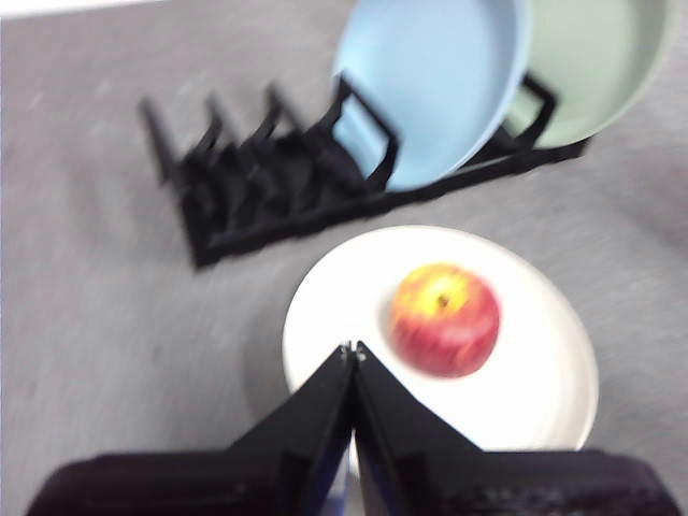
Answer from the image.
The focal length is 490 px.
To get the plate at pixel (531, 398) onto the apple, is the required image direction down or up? up
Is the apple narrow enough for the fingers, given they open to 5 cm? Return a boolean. false
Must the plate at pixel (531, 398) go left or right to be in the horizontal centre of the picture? left
